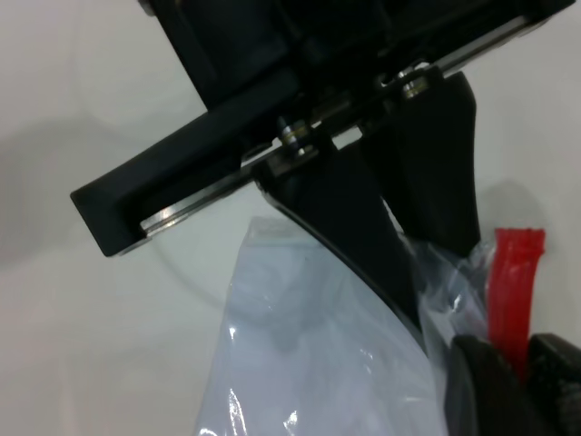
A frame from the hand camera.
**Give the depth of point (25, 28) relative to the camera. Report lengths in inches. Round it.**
18 in.

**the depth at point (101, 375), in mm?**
312 mm.

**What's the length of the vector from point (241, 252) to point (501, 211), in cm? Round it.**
14 cm.

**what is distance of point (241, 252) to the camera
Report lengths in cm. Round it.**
32 cm.

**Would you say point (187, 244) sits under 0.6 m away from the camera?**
Yes.

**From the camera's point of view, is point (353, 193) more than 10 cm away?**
Yes.

